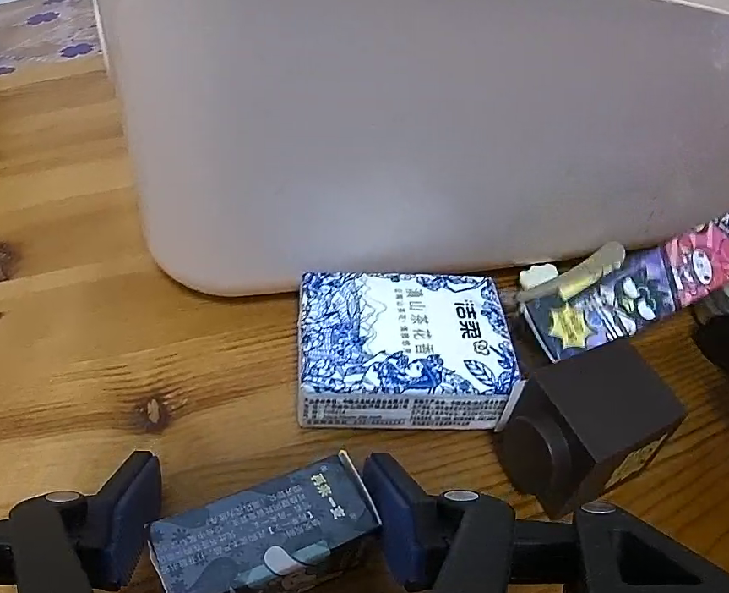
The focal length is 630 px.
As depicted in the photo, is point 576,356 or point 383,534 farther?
point 576,356

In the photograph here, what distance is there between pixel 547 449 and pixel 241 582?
3.32 inches

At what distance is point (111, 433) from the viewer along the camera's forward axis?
0.555ft

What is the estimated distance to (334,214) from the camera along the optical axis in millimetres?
189

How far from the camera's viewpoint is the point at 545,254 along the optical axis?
0.23 m

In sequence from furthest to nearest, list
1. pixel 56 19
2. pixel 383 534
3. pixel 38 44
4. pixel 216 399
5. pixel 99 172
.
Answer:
pixel 56 19
pixel 38 44
pixel 99 172
pixel 216 399
pixel 383 534

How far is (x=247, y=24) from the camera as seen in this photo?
13.6cm

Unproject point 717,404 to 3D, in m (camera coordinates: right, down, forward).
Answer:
(0.133, 0.038, 0.206)

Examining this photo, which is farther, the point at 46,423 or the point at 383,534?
the point at 46,423

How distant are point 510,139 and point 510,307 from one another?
0.204 feet

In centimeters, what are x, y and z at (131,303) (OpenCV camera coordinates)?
(-8.1, 0.2, 20.9)

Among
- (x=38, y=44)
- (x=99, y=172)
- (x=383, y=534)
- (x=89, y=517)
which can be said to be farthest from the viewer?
(x=38, y=44)

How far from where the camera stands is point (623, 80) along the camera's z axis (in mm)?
177

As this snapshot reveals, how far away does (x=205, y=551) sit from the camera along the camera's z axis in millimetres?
116

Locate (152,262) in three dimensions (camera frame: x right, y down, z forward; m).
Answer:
(-0.078, -0.013, 0.225)

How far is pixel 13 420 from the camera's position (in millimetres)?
166

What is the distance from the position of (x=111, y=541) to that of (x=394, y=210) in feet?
0.43

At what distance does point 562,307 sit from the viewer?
18.7 cm

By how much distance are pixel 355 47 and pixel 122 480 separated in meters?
0.11

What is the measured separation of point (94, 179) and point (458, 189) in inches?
6.55

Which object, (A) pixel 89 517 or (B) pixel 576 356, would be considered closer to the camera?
(A) pixel 89 517

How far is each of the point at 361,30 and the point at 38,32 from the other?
0.39 m

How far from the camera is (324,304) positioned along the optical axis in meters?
0.19
